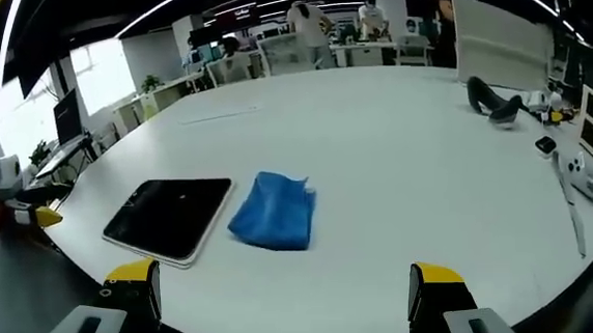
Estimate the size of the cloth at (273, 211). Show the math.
Actual size ≈ 9.0 cm
Opposite edges: (241, 205), (312, 219)
Size in pixels = √((312 − 241)² + (219 − 205)²) = 72 px
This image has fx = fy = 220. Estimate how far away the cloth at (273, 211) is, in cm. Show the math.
Depth = focal length × actual size ÷ size in pixels = 220 × 9.0 ÷ 72 = 27.5 cm
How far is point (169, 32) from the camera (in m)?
4.844
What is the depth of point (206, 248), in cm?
24.1
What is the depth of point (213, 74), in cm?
226.0
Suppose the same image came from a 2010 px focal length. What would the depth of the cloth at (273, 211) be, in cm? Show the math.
Depth = focal length × actual size ÷ size in pixels = 2010 × 9.0 ÷ 72 = 251.2 cm
